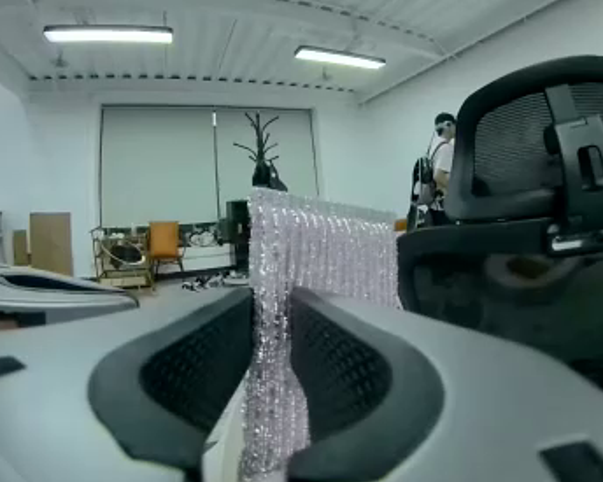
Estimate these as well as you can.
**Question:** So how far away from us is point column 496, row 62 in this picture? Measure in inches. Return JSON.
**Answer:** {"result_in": 87}

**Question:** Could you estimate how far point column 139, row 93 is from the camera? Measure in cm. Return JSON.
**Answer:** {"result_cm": 298}

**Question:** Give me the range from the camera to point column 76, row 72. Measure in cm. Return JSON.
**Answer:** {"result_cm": 232}

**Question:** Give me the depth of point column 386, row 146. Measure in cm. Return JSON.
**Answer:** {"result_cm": 405}

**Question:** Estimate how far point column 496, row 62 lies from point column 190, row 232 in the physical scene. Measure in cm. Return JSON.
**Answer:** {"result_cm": 459}

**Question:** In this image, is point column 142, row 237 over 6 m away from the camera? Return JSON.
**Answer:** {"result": false}

